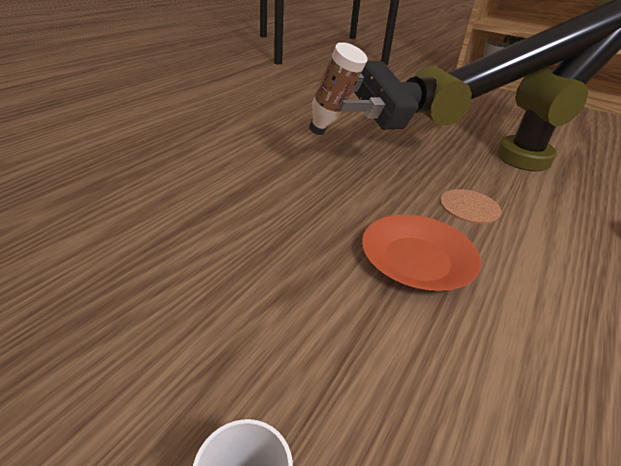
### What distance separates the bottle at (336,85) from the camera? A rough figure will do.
62 centimeters

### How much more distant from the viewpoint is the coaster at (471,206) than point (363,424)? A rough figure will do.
32 centimeters

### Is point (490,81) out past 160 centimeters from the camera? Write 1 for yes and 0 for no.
0

